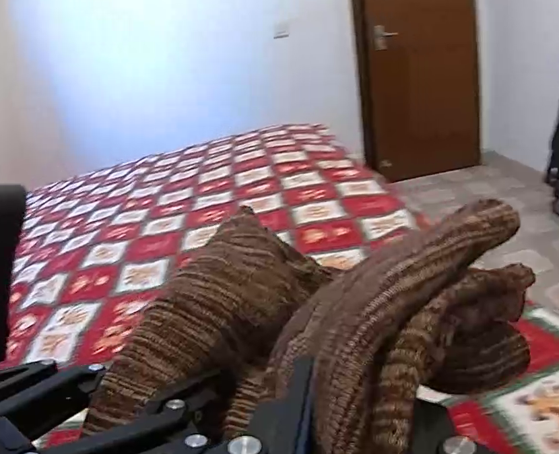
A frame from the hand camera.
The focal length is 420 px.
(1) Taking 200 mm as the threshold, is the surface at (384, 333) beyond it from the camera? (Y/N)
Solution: N
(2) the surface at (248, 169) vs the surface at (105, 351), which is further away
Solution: the surface at (248, 169)
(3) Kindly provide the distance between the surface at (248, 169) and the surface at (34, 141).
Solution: 1998 mm
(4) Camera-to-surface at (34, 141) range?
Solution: 2261 mm
